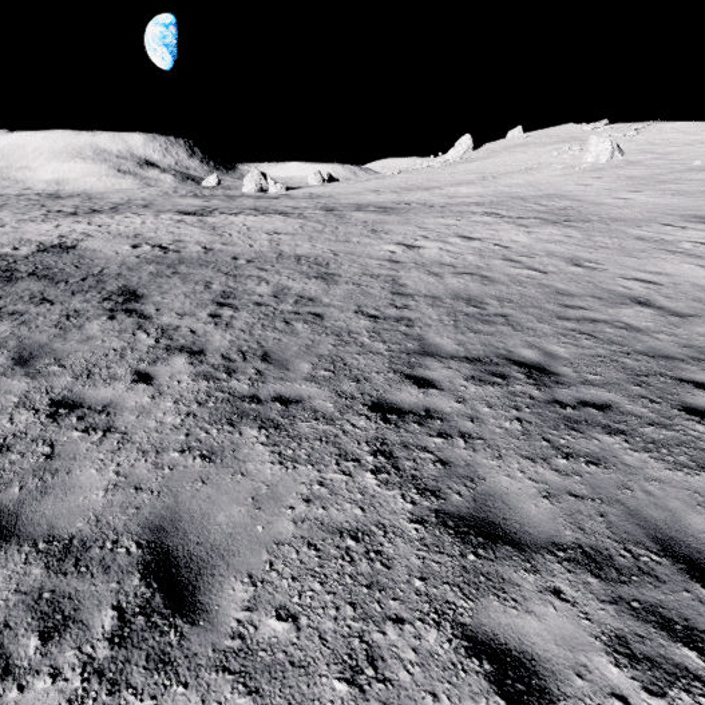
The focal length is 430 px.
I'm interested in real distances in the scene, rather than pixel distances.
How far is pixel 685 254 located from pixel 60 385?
722 inches

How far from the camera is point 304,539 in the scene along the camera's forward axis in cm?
342

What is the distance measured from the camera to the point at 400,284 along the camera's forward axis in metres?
12.1

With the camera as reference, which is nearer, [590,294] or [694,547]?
[694,547]

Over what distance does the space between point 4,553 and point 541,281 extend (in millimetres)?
12587

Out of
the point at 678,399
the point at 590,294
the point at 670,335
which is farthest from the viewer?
the point at 590,294

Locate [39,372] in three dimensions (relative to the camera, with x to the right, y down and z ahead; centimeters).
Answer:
(-467, 31, 647)

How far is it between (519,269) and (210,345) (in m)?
10.1

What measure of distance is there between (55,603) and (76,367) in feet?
15.2

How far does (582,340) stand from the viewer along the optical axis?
7978 millimetres

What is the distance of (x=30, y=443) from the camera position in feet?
15.4

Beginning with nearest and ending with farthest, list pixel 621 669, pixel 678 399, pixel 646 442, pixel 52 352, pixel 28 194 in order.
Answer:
pixel 621 669 < pixel 646 442 < pixel 678 399 < pixel 52 352 < pixel 28 194

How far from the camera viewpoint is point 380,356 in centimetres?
721

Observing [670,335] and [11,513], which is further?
[670,335]

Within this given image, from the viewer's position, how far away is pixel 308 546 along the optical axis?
335cm

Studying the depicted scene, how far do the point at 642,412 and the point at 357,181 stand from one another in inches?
2514

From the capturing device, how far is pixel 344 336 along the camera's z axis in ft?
26.7

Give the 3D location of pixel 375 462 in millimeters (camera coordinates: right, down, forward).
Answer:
(243, 1156, 4420)

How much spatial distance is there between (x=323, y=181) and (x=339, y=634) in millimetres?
76874

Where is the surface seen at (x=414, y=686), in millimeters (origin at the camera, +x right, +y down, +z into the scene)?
(359, 1942, 2368)

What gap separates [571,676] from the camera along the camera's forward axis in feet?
7.95

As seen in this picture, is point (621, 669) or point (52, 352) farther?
point (52, 352)

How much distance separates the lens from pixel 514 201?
99.6 ft
